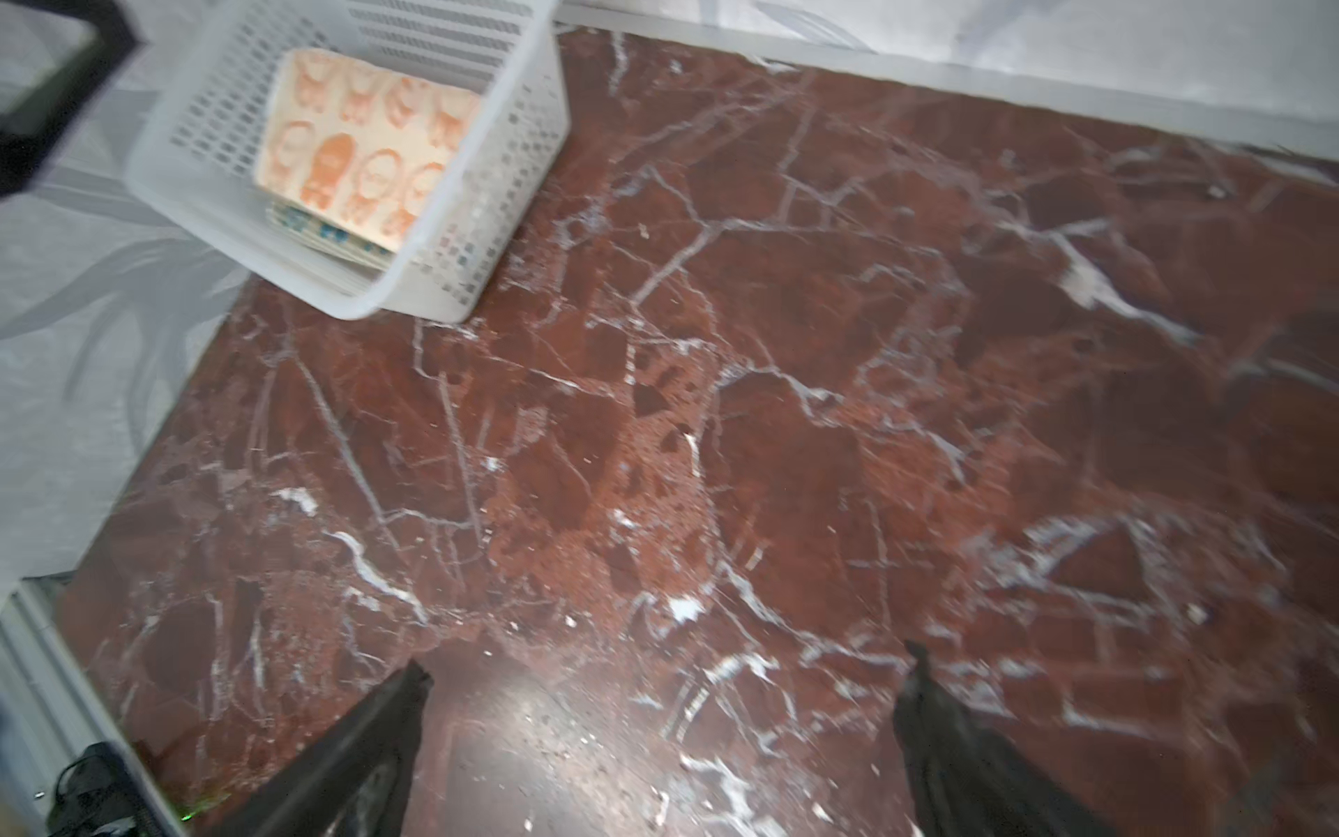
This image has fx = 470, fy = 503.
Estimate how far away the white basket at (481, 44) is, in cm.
40.5
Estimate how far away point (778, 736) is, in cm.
26.5
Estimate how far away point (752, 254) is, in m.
0.335
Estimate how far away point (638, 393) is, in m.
0.336
